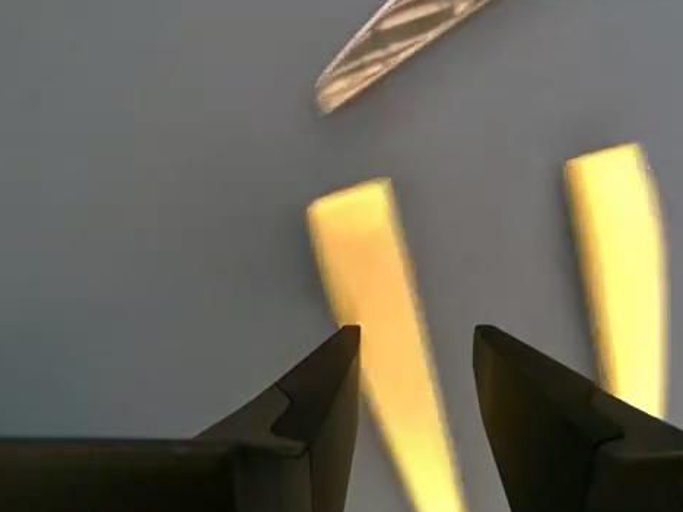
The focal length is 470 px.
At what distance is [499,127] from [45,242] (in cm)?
11.2

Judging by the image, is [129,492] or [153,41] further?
[153,41]

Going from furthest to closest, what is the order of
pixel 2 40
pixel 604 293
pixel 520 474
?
pixel 604 293, pixel 2 40, pixel 520 474

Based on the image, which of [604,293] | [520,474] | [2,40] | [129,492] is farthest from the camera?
[604,293]

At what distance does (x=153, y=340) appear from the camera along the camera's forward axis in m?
0.12

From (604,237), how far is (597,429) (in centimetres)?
7.9

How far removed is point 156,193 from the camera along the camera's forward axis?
0.11m

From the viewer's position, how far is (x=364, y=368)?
0.12 metres

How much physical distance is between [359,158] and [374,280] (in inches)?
1.21

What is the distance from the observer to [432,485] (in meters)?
0.13

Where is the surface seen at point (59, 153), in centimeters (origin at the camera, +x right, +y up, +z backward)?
(-6.0, 2.2, -10.5)

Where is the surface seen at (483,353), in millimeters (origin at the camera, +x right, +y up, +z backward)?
(30, -20, -96)

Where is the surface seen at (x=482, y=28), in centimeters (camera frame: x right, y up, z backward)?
(3.6, 5.8, -11.7)

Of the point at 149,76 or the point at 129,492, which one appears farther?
the point at 149,76

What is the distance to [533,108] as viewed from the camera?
123mm

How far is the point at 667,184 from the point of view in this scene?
5.31 inches

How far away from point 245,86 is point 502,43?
0.07m

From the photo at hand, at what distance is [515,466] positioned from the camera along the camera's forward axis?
0.08 meters

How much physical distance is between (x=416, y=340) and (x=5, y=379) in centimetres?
9.5

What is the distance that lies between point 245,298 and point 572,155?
0.316 ft

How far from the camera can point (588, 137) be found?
0.13m

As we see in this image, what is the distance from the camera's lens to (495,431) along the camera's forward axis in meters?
0.09

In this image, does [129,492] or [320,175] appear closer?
[129,492]
